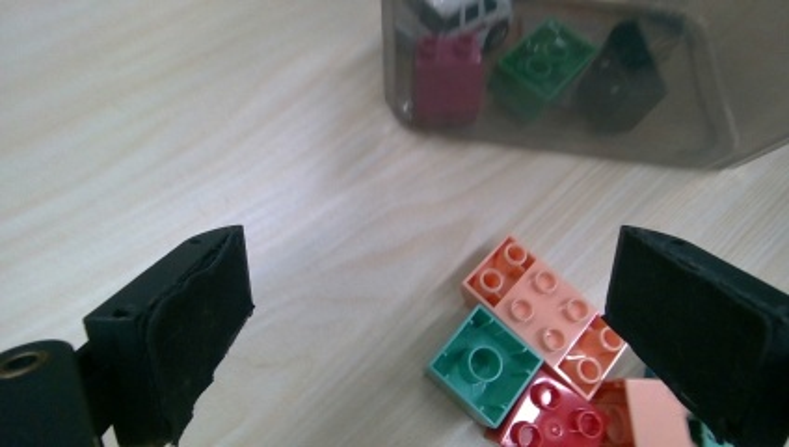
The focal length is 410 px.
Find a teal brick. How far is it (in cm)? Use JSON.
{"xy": [484, 364], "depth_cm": 15.5}
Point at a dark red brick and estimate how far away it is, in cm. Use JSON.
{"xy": [449, 79], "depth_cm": 18.0}
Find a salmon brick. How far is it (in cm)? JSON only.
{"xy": [544, 308], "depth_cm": 16.2}
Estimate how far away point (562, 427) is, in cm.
14.5
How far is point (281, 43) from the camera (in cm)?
23.1
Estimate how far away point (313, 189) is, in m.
0.197
